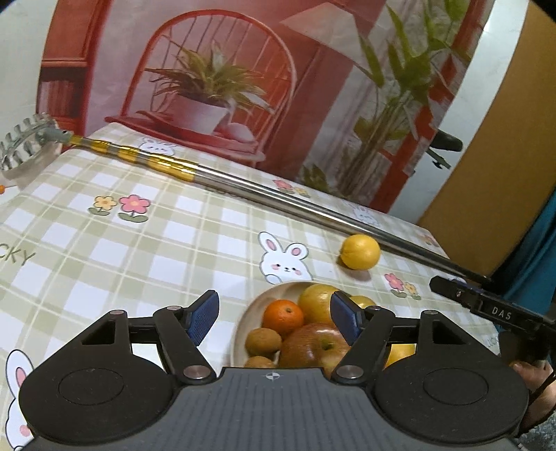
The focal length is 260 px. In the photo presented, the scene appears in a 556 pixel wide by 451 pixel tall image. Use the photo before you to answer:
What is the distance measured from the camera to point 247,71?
21.78 inches

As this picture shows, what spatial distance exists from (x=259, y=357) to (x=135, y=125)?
2.179 ft

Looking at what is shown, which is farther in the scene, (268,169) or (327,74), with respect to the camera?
(268,169)

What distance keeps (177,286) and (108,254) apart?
0.080 meters

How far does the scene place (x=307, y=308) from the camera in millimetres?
238

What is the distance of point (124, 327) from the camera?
0.255 feet

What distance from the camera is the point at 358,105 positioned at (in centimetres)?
64.7

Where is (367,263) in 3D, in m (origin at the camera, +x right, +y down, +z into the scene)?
(0.135, 0.044, 0.358)

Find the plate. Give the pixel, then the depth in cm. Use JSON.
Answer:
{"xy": [250, 312], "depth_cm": 22.0}

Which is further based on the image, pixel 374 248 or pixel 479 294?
pixel 374 248

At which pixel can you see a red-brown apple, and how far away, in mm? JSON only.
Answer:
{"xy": [313, 343], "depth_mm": 180}

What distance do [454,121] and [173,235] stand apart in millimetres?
1426

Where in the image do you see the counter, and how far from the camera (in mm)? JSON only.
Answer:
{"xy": [139, 257], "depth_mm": 241}

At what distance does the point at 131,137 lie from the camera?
0.436 m

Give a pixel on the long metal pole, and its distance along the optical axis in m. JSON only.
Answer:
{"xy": [278, 201], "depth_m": 0.414}

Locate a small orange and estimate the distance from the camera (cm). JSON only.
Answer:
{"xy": [283, 317], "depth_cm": 22.0}

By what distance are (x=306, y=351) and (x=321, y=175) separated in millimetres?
674

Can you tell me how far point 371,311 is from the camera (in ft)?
0.336

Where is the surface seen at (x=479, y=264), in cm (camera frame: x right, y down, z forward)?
(63.4, 9.4, 61.2)

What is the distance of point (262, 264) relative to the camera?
311 millimetres

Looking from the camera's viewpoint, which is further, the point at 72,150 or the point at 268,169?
the point at 268,169

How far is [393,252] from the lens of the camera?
1.596ft
